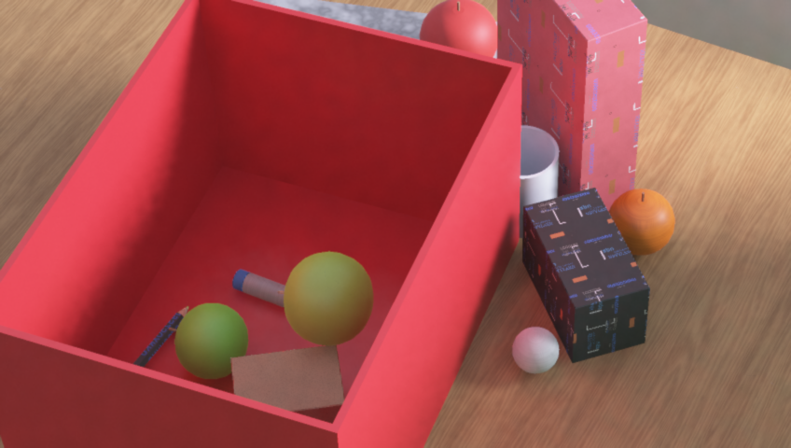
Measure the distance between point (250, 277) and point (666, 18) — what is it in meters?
0.685

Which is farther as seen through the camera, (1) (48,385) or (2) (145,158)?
(2) (145,158)

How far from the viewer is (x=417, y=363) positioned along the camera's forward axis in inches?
61.67

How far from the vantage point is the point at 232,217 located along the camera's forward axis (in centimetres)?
183.7

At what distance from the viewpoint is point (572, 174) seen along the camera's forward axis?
1.790 m

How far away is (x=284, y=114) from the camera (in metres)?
1.794

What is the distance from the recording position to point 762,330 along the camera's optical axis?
5.677 feet

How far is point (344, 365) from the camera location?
1.716 m

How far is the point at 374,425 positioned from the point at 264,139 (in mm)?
423

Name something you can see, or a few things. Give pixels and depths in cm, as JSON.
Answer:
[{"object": "box", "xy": [585, 274], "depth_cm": 168.2}]

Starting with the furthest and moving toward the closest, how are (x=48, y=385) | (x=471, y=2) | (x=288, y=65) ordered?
(x=471, y=2) → (x=288, y=65) → (x=48, y=385)

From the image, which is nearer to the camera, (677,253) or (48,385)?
(48,385)

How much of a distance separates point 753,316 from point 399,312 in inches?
16.08

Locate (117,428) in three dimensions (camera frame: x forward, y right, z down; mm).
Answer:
(1509, -211, 155)

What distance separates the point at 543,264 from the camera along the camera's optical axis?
1722mm

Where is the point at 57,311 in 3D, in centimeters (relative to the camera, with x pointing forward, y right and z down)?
(161.3, -27.4, 7.1)

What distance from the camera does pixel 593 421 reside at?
1671 mm

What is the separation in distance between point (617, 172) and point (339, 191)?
0.843 feet
